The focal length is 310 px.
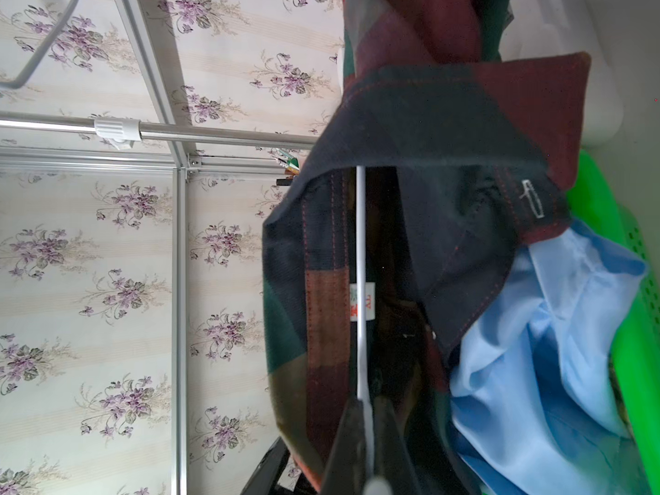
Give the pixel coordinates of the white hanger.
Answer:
[361,275]

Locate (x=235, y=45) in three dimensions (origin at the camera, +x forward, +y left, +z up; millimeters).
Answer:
(606, 175, 359)

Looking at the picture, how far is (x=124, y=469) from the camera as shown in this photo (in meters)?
0.736

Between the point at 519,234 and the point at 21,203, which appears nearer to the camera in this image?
the point at 519,234

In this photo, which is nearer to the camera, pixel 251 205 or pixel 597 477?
pixel 597 477

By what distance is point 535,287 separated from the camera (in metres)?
0.136

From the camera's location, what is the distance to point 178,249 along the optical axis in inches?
33.25

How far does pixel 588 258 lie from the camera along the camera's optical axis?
4.32 inches

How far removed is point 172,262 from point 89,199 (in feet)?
0.818

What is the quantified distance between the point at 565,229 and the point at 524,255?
25mm

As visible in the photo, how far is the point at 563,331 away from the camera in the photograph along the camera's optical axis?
0.130 m

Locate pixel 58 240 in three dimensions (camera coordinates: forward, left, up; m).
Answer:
(0.817, 0.631, 0.016)

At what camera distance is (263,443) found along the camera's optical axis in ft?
2.644

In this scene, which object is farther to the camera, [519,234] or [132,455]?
[132,455]

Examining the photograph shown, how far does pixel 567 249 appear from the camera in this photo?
117mm

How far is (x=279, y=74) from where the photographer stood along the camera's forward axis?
670mm

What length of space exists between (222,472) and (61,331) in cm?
46.6

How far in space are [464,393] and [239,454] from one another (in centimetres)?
78.0
